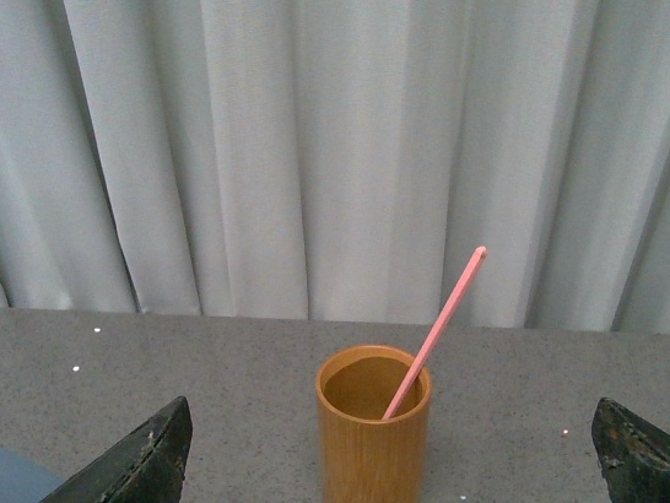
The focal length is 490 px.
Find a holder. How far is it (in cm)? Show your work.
Pixel: (373, 455)
Edges: (320, 442), (425, 442)
Apparent size = 425 - 320 = 105 px
Physical size ≈ 7.3 cm
Depth = focal length * physical size / apparent size = 490 * 7.3 / 105 = 34.1 cm
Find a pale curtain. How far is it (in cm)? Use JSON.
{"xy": [319, 147], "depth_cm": 54.5}
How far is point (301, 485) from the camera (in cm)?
42.0
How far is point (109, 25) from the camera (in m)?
0.458
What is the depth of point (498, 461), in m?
0.441
